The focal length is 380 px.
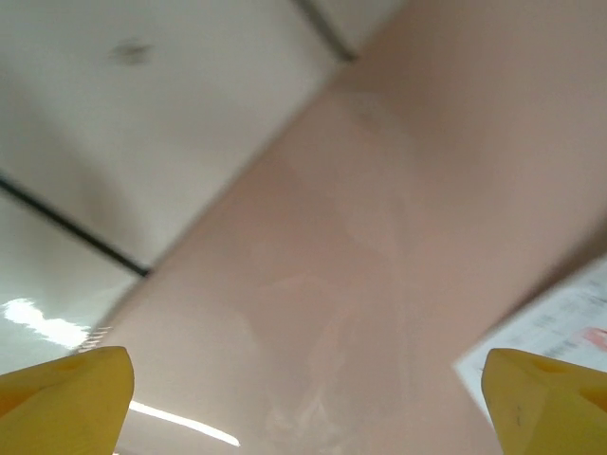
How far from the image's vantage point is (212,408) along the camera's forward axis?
14.9cm

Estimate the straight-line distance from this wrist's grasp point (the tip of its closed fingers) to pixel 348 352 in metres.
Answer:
0.079

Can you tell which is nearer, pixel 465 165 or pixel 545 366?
pixel 545 366

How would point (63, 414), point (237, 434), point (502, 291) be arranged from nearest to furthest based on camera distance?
1. point (63, 414)
2. point (237, 434)
3. point (502, 291)

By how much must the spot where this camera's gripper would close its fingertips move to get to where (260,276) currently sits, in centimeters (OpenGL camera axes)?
(-1.7, 1.7, -4.7)

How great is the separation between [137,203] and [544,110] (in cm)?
17.9

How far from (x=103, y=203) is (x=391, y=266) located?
114 millimetres

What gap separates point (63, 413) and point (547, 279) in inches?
9.02

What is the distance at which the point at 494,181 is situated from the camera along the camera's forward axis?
0.172 meters

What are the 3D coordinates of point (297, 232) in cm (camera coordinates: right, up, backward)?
(-0.2, -0.1, -14.2)

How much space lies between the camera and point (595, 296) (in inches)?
9.13

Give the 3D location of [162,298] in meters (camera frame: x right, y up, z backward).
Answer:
(-0.048, -0.024, -0.129)

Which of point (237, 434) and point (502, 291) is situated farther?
point (502, 291)

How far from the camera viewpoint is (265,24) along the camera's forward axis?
0.117 meters

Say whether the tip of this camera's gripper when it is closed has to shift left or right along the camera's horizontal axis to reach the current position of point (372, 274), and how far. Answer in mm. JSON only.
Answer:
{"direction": "right", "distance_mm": 29}

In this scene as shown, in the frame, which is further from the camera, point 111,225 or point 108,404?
point 111,225

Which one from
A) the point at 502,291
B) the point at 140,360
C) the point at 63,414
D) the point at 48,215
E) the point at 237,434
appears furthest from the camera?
the point at 502,291

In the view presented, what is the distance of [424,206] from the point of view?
0.161 m

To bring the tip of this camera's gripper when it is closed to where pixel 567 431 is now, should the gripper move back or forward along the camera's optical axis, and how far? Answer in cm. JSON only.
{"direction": "back", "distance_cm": 2.7}

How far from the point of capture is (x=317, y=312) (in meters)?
0.155

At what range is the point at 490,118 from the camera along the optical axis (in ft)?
0.528

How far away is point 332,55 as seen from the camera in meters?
0.128

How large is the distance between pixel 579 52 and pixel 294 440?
22.0 cm

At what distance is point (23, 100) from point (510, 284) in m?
0.219

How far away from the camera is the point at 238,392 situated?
0.152 meters

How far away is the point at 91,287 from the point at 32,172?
0.127ft

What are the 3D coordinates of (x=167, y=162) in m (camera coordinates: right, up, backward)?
(-0.042, 0.021, -0.118)
